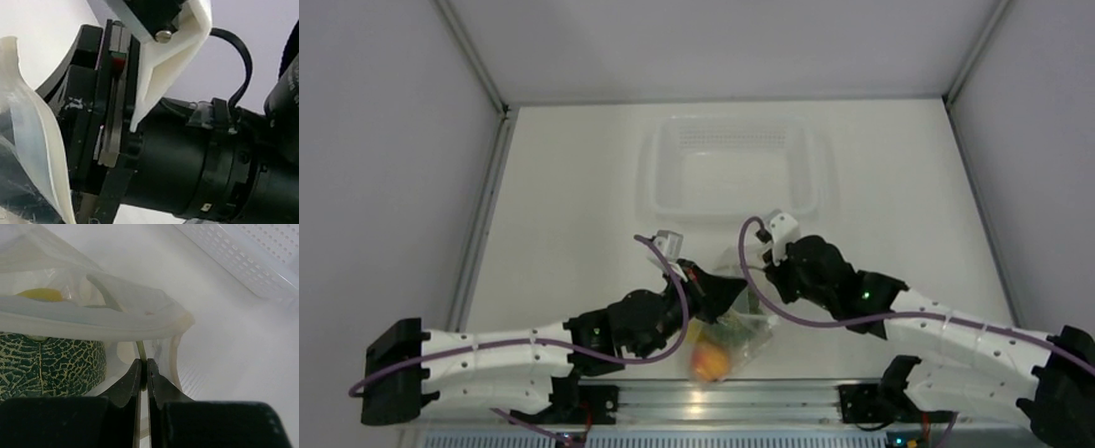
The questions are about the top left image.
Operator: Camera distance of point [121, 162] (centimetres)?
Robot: Maybe 17.6 cm.
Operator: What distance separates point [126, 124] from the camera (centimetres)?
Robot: Roughly 18.0 cm.
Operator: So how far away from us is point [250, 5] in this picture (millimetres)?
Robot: Maybe 671 mm.
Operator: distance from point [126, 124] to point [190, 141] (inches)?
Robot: I'd say 1.6 in.
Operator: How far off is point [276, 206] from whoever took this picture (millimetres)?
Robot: Point [276, 206] sits about 215 mm away.
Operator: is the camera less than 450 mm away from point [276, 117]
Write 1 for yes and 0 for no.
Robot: 1
